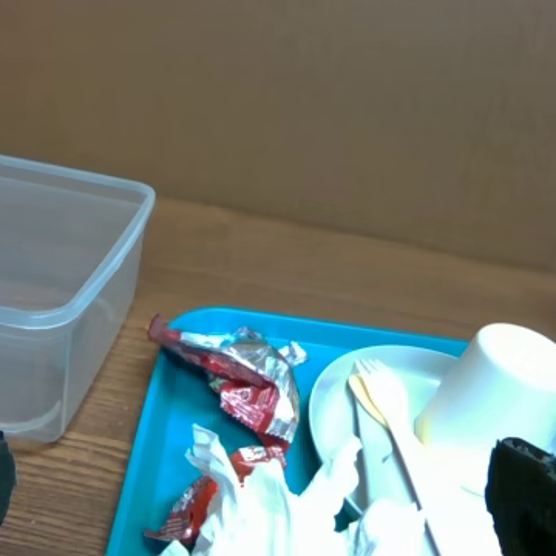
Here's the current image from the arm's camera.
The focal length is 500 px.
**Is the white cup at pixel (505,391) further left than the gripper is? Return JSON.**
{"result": false}

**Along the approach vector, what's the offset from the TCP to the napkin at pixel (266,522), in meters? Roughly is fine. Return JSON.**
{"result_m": 0.07}

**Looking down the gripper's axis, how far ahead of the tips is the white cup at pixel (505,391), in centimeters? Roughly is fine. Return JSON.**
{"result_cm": 15}

